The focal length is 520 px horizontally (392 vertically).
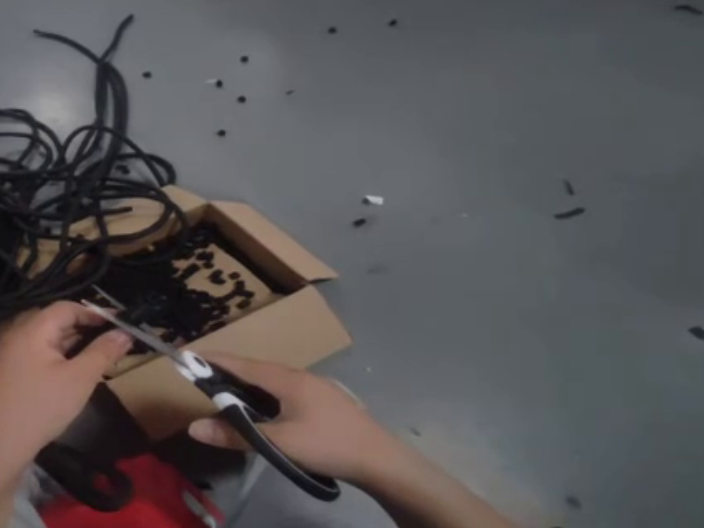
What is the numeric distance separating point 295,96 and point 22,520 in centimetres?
144.0

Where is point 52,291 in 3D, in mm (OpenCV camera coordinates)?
(-493, 63, 813)

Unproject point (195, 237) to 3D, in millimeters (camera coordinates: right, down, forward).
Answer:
(-306, -76, 1089)

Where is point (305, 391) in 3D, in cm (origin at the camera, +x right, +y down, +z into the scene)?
(-2.4, 9.4, 31.1)

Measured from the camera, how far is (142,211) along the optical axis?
40.37 inches

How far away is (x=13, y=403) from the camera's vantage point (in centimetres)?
21.8

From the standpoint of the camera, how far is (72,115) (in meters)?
1.25

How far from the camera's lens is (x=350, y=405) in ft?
1.04

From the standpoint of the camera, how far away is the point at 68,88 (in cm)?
130.2

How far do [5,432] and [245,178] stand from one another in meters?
1.16

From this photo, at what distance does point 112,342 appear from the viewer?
0.866ft

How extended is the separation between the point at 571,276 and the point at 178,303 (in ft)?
2.70

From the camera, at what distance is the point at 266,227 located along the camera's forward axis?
1092mm

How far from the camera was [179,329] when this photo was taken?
962 mm

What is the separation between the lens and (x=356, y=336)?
1.14 metres
